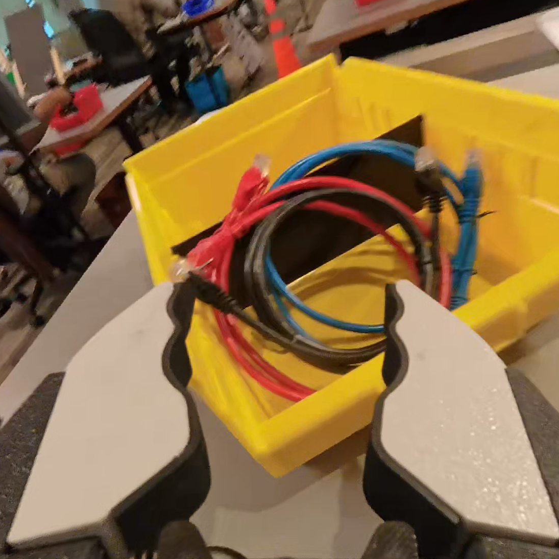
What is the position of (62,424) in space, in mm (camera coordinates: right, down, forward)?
(-40, 27, 75)

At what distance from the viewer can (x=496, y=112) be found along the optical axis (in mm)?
231

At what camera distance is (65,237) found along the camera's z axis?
224.0cm

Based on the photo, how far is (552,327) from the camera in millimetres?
226

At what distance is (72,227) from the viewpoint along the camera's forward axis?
2171 millimetres

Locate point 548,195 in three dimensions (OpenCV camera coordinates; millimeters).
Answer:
(141, -42, 216)

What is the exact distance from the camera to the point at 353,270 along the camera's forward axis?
0.317m

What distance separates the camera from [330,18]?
184.4 cm

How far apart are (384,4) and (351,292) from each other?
5.885ft

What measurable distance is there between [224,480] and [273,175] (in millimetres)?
289

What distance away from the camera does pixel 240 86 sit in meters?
4.370

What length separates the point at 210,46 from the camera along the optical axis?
4836 millimetres

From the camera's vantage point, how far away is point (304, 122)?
15.74 inches

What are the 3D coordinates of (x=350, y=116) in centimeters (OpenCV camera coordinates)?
(6.5, -14.4, 38.5)
